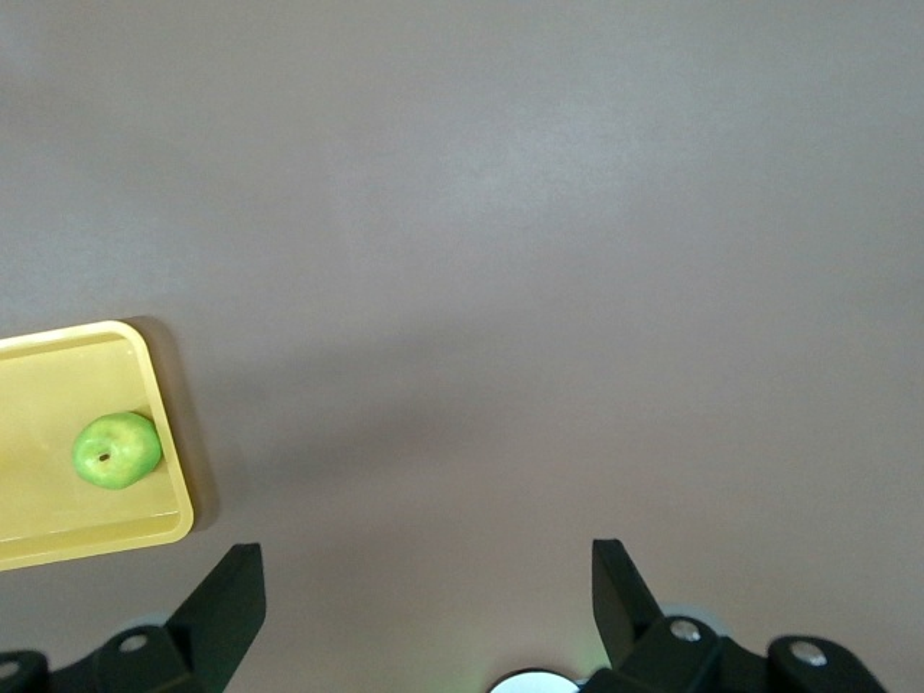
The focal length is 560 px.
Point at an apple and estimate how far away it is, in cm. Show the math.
Pixel: (117, 451)
Endpoints: (99, 417), (132, 483)
Size in the image = √((132 - 99)² + (483 - 417)²) = 74 px
True size ≈ 7.8 cm
Depth = focal length · true size / size in the image = 560 · 7.8 / 74 = 59.0 cm
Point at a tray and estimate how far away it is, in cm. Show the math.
Pixel: (68, 376)
Endpoints: (61, 330), (98, 553)
Size in the image = √((98 - 61)² + (553 - 330)²) = 226 px
True size ≈ 26.2 cm
Depth = focal length · true size / size in the image = 560 · 26.2 / 226 = 64.9 cm
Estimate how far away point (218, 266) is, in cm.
61.0
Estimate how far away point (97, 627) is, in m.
0.70
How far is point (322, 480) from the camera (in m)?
0.66
